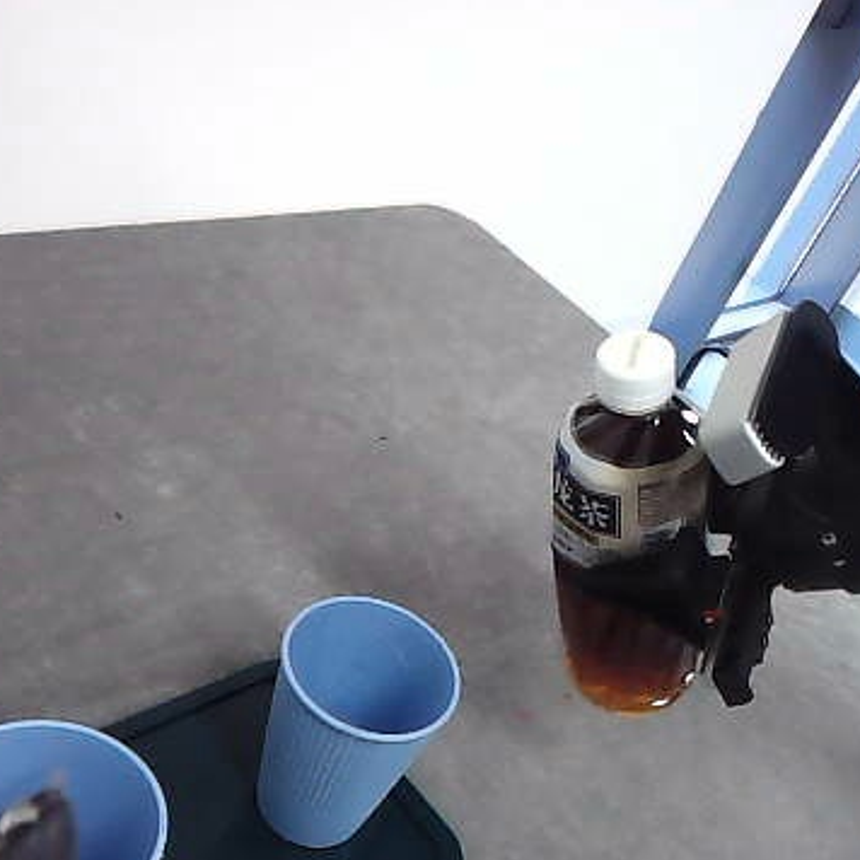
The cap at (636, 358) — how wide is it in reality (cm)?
roughly 3.3 cm
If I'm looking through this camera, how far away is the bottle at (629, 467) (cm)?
The depth is 46.8 cm.
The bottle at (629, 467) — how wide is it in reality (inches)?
Probably around 2.7 in.
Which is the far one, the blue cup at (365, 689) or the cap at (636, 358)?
The blue cup is farther.
